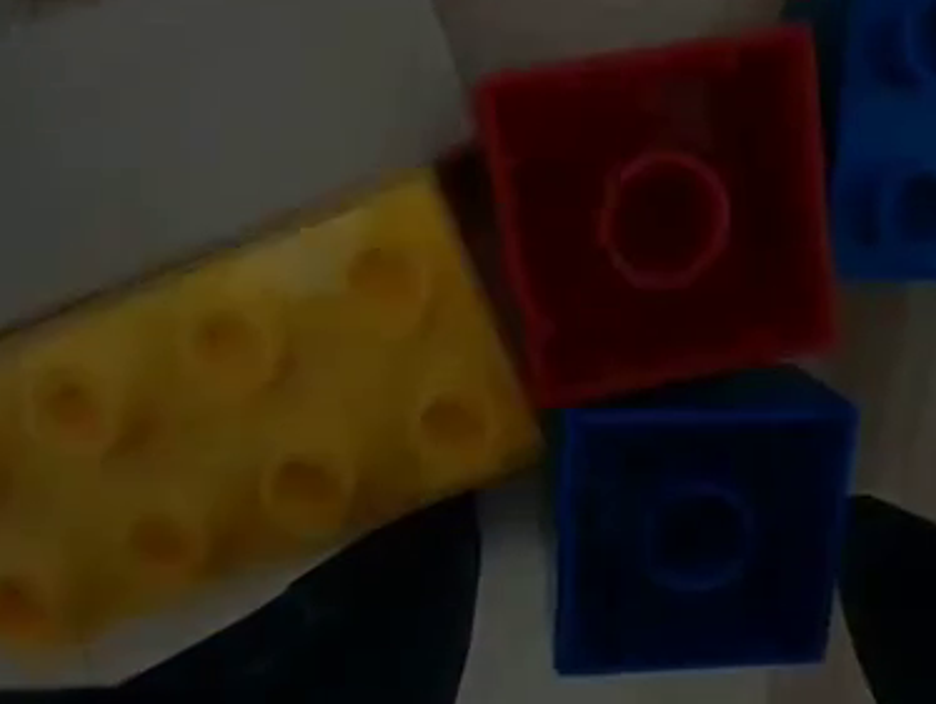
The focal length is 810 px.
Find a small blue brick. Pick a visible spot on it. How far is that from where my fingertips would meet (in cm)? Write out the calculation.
Where the fingertips would meet: pixel (665, 521), depth ≈ 10.9 cm
Small blue brick: pixel (694, 529), depth ≈ 9.0 cm
Forward = object depth − fingertip depth = 9.0 − 10.9 = -1.9 cm
Right of the fingertips ≈ 0.1 cm
Down from the fingertips ≈ -0.2 cm
Distance = √(forward² + right² + down²) = √((-1.9)² + 0.1² + (-0.2)²) = 1.9 cm
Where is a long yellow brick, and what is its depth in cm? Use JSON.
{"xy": [193, 414], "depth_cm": 8.1}
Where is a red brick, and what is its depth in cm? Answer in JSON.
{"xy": [656, 206], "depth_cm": 7.9}
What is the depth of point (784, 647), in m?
0.094
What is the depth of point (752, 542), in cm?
9.1
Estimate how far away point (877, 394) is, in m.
0.112
